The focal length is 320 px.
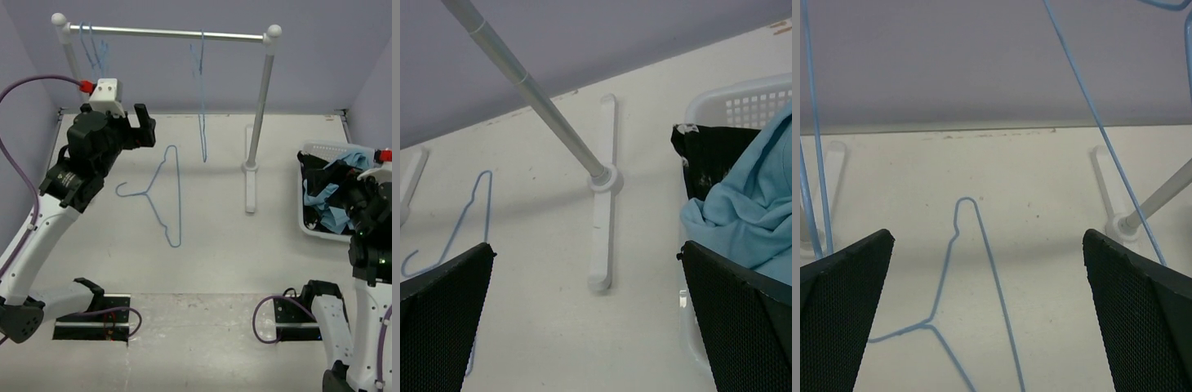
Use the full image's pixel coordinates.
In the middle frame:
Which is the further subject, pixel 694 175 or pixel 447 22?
pixel 447 22

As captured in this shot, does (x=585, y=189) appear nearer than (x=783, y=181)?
No

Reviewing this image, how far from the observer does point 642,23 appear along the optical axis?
0.601 m

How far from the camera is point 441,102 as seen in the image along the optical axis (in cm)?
78.6

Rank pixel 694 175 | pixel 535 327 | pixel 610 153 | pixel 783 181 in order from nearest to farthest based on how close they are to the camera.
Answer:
pixel 783 181 < pixel 694 175 < pixel 535 327 < pixel 610 153

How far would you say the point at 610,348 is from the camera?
0.427 meters

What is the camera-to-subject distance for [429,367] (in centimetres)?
8.8

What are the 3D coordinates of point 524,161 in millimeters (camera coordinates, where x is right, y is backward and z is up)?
(-146, -657, 71)

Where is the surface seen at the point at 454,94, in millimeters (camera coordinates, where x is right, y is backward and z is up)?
(-339, -761, 243)

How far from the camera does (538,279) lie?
51.8 centimetres

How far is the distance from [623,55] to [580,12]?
12.2 centimetres

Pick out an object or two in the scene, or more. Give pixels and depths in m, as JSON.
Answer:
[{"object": "trousers", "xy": [781, 213], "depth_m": 0.284}]

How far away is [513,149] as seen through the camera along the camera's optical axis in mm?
687

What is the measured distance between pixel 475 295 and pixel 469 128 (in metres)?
0.747

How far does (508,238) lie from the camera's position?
581 mm

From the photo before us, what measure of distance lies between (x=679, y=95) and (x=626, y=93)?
0.349 ft

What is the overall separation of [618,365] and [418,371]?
15.01 inches

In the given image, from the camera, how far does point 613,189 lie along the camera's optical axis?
517 mm
